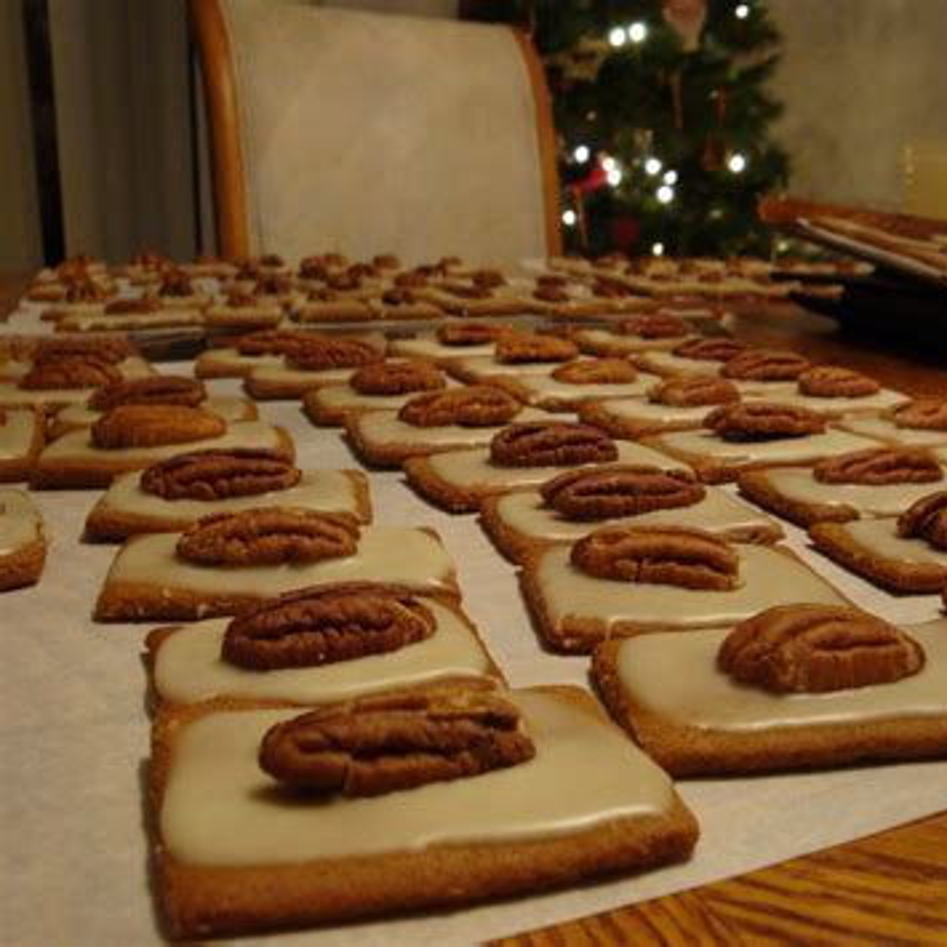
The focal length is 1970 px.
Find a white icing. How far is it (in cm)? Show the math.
Pixel: (404, 820)
Endpoints: (164, 809), (665, 777)
Size in the image = sqrt((665 - 164)^2 + (809 - 777)^2) = 502 px
Real size ≈ 5.4 cm
Depth = focal length * real size / size in the image = 1970 * 5.4 / 502 = 21.2 cm
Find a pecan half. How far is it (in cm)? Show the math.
Pixel: (396, 740)
Endpoints: (260, 758), (524, 724)
Size in the image = sqrt((524 - 260)^2 + (758 - 724)^2) = 266 px
Real size ≈ 2.9 cm
Depth = focal length * real size / size in the image = 1970 * 2.9 / 266 = 21.5 cm
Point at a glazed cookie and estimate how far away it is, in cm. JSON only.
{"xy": [828, 692], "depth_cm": 24.0}
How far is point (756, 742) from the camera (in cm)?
23.0
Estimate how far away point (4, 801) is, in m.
0.217
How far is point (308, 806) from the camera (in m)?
0.208
